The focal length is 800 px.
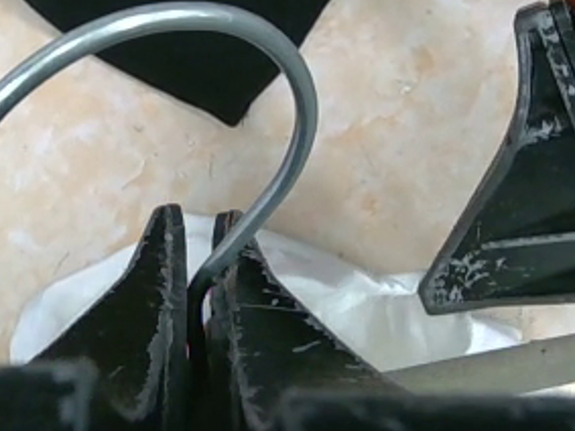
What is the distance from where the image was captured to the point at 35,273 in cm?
53.6

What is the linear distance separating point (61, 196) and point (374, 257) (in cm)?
21.9

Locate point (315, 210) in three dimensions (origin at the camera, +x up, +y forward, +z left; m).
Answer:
(0.005, 0.547, -0.018)

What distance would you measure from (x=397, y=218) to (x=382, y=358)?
92mm

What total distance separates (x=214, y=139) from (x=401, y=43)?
0.497 ft

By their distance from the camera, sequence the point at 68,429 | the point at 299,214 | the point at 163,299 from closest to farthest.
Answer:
the point at 68,429 → the point at 163,299 → the point at 299,214

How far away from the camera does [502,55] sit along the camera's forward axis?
57.2cm

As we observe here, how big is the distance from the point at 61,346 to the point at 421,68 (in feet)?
1.680

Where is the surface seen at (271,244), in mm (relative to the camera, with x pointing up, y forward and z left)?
(-19, 538, 12)

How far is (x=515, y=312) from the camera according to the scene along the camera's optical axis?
530mm

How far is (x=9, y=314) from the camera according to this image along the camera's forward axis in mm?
530

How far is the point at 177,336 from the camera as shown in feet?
0.302

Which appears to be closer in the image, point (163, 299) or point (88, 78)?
point (163, 299)

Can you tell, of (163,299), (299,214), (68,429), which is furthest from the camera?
(299,214)

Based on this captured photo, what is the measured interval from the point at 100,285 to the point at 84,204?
2.61 inches

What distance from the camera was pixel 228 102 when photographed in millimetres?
556

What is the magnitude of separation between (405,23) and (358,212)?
0.479 ft

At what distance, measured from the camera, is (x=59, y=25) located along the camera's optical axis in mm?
559

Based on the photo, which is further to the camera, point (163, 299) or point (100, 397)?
point (163, 299)

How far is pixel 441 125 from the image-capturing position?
560 millimetres

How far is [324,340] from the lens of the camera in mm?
91

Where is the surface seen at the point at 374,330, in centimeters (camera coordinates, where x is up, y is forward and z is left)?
(-7.2, 52.7, -5.4)
